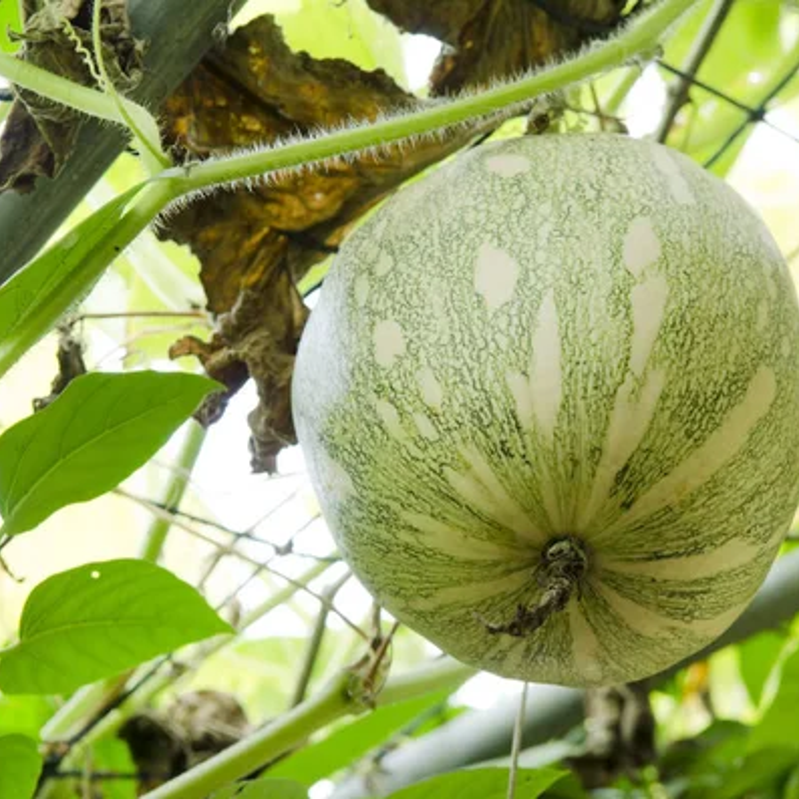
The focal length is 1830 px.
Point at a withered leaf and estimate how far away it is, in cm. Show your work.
Pixel: (274, 210)
Endpoints: (254, 467), (278, 29)
Size in pixels = √((278 - 254)² + (467 - 29)²) = 439 px
True size ≈ 17.4 cm
Depth = focal length · true size / size in pixels = 1830 · 17.4 / 439 = 72.5 cm
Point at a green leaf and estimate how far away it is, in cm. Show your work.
Pixel: (101, 626)
Endpoints: (1, 659), (198, 594)
Size in pixels = √((198 - 1)² + (659 - 594)²) = 207 px
True size ≈ 6.9 cm
Depth = focal length · true size / size in pixels = 1830 · 6.9 / 207 = 61.0 cm
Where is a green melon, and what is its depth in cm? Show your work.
Pixel: (560, 405)
Endpoints: (552, 139), (568, 683)
Size in pixels = √((568 - 552)² + (683 - 139)²) = 544 px
True size ≈ 17.9 cm
Depth = focal length · true size / size in pixels = 1830 · 17.9 / 544 = 60.2 cm
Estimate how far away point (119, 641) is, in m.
0.616
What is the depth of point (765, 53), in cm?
99.3
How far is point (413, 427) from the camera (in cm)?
59.6
